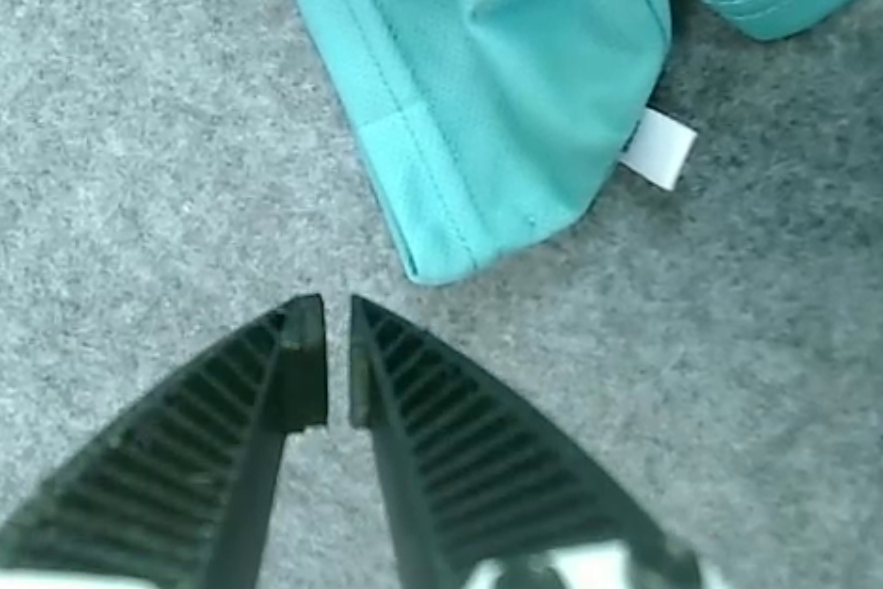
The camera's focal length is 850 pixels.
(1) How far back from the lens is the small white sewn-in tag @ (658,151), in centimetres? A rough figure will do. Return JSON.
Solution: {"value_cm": 18}
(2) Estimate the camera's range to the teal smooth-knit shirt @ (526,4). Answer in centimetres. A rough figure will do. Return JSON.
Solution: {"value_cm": 18}
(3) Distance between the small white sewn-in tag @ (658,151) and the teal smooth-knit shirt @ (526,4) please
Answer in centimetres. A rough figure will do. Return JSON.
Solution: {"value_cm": 4}
